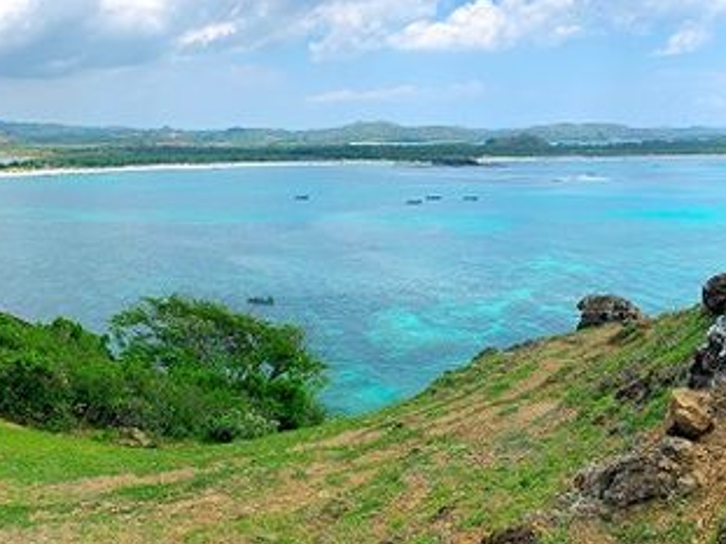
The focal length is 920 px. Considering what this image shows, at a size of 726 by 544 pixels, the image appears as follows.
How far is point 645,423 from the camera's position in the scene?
2297cm

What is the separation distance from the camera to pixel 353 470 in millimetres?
29194

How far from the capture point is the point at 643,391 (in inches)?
1030

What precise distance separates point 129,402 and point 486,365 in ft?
67.1

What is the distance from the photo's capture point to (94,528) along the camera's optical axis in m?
26.8

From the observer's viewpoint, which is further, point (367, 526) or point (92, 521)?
point (92, 521)

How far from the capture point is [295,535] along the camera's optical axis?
23.5 m

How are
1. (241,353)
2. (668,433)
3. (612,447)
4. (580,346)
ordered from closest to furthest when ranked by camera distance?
(668,433) < (612,447) < (580,346) < (241,353)

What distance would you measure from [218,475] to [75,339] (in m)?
36.8

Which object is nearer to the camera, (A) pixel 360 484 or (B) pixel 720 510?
(B) pixel 720 510

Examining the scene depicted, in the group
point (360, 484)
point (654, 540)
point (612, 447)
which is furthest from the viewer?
point (360, 484)

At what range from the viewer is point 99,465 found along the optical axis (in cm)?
3508

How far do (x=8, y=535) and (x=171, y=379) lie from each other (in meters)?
31.1

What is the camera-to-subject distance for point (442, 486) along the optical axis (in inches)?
955

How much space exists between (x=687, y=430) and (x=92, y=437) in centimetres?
3528

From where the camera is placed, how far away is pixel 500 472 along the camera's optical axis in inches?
948

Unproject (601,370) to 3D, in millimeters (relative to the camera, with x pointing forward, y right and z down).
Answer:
(34171, 8847, 3614)

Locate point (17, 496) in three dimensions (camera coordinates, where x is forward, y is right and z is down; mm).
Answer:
(30608, -11105, 7194)

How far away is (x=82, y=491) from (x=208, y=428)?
770 inches

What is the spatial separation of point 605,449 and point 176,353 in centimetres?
4534

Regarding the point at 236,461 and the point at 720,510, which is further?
the point at 236,461

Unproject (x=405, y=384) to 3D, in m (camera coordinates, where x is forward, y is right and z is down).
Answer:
(75.18, 3.47, 9.01)

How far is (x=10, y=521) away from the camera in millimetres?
27267
